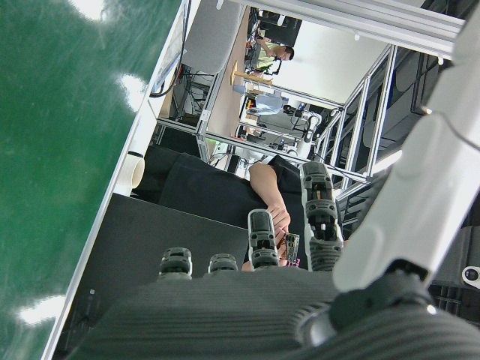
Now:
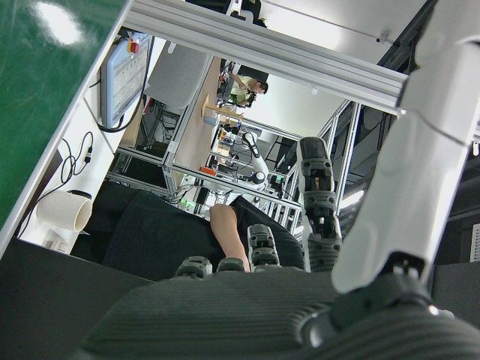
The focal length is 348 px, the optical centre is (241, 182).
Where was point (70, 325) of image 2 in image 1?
[144, 257]
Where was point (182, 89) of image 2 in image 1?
[215, 55]
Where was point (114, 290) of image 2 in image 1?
[179, 227]
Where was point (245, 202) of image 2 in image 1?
[283, 162]
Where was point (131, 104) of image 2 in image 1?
[171, 70]
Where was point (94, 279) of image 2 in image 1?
[162, 218]
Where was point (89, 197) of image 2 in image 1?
[141, 157]
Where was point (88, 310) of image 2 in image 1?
[158, 244]
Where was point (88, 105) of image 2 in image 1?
hidden
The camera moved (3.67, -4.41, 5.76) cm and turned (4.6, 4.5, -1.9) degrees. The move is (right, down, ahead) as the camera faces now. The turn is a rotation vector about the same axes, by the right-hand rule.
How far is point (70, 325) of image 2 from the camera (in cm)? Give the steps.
In image 1: (144, 257)
Lens distortion: small
With the camera's turn undone = (144, 257) rotated by (-4.6, -4.5, 1.9) degrees = (108, 285)
Disparity in y = 285 − 325 = -40 px
Pixels from centre = 285 − 182 = 103 px
Depth = (focal length × move down − pixels from centre × move ahead) ÷ disparity = (348 × (-4.41) − 103 × 5.76) ÷ (-40) = (-1534.68 − 593.28) ÷ (-40) = -2127.96 ÷ (-40) = 53.2 cm
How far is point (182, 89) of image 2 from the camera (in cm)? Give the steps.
In image 1: (215, 55)
Lens distortion: small
With the camera's turn undone = (215, 55) rotated by (-4.6, -4.5, 1.9) degrees = (192, 84)
Disparity in x = 192 − 182 = 10 px
Pixels from centre = 192 − 241 = -49 px
Depth = (focal length × move right − pixels from centre × move ahead) ÷ disparity = (348 × 3.67 − (-49) × 5.76) ÷ 10 = (1277.16 − (-282.24)) ÷ 10 = 1559.4 ÷ 10 = 155.9 cm
